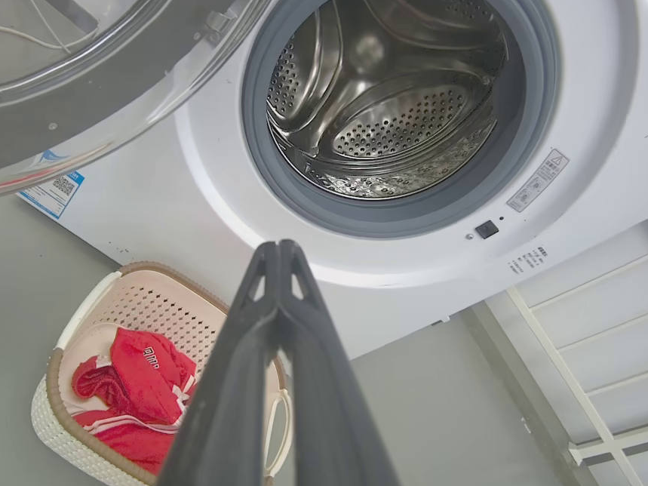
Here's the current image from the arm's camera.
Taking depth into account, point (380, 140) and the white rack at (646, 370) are 176.3 cm apart.
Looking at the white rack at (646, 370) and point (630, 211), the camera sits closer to point (630, 211).
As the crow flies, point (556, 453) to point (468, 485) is 94.0 cm.
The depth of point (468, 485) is 106.0 cm.
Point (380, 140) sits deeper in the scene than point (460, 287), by 28.8 cm.
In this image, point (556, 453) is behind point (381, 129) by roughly 88.2 cm.
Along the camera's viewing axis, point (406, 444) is 95.6 cm out.
